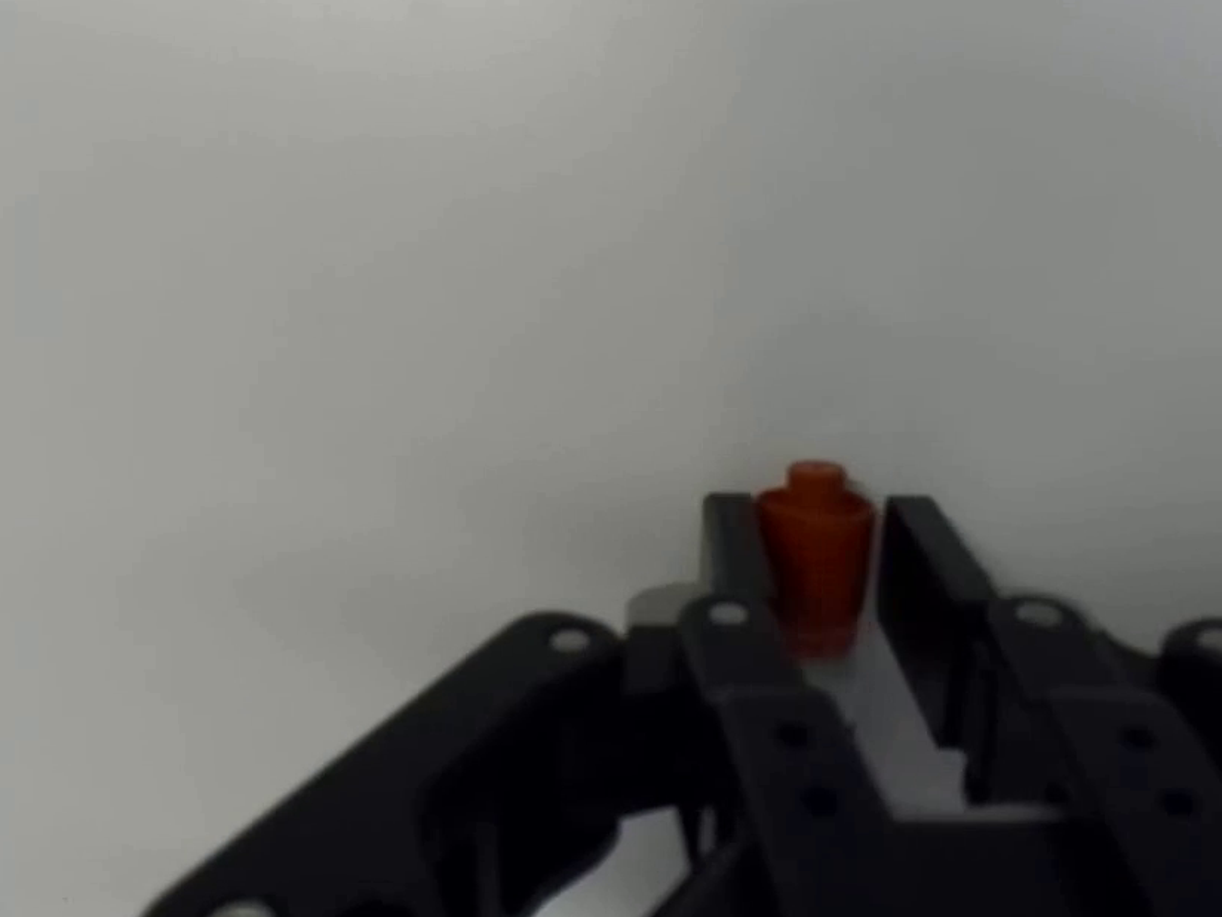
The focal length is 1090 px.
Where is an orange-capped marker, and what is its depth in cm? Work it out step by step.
Pixel: (816, 515)
Edges: (816, 462), (816, 656)
Size in the image = 656 - 462 = 194 px
True size ≈ 3.0 cm
Depth = focal length · true size / size in the image = 1090 · 3.0 / 194 = 16.9 cm
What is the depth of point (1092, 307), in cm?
16.5
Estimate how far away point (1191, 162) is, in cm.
16.1
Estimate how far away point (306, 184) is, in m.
0.163
